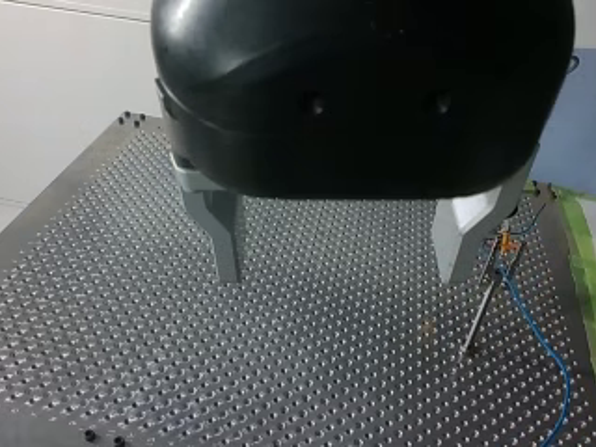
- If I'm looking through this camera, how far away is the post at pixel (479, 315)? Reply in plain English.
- Close to 64.9 cm.
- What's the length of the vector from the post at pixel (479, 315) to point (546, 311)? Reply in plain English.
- I get 16.3 cm.
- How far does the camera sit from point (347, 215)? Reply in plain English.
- 89.7 cm, roughly.
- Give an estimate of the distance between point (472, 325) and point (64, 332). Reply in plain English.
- Estimated: 49.5 cm.
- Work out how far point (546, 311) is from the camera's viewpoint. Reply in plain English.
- Depth: 75.5 cm.
